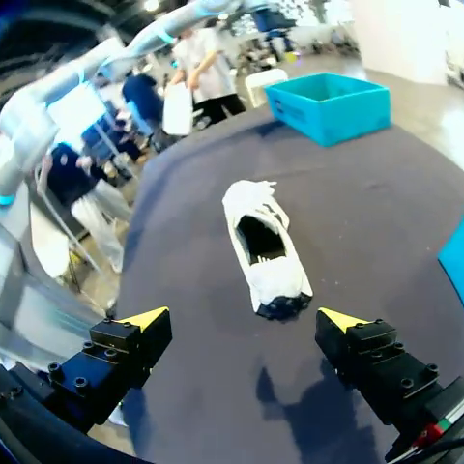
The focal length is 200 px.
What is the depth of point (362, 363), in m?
0.053
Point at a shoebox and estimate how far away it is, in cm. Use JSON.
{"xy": [334, 108], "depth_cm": 41.2}
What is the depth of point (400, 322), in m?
0.212
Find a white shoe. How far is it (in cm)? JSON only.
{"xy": [281, 292], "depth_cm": 23.0}
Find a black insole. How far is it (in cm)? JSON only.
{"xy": [264, 242], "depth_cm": 32.6}
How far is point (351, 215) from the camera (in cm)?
35.0
